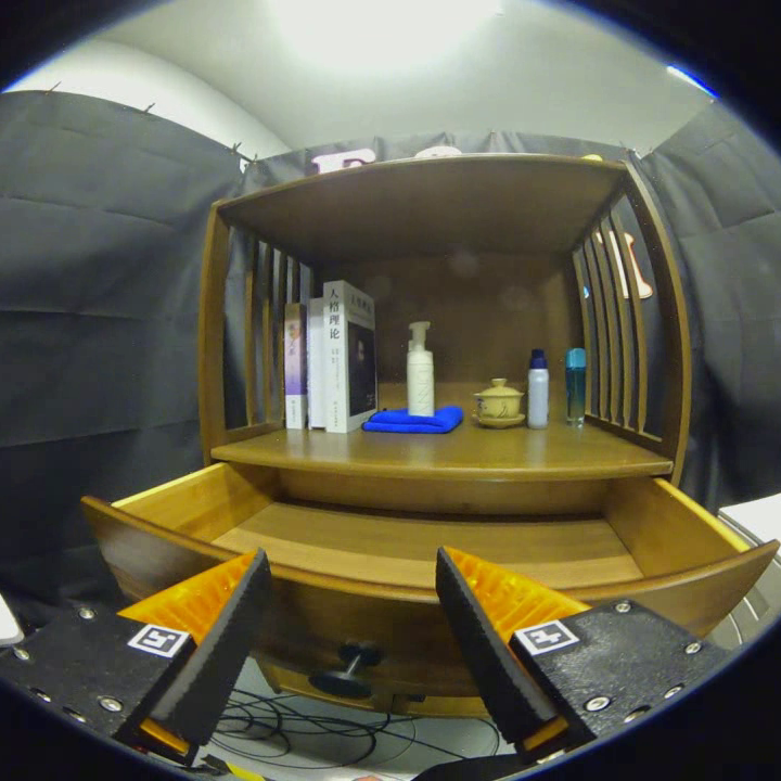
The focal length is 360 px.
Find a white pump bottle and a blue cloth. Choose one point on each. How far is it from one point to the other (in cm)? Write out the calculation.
White pump bottle: pixel (420, 356), depth ≈ 56.1 cm
Blue cloth: pixel (386, 421), depth ≈ 54.2 cm
Gap in the image plane ≈ 13.2 cm
Depth gap = 56.1 - 54.2 = 1.9 cm
Total distance = √(gap in the image plane² + depth gap²) = √(13.2² + 1.9²) = 13.3 cm
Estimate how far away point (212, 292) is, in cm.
40.3
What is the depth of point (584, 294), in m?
0.49
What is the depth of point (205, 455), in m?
0.41
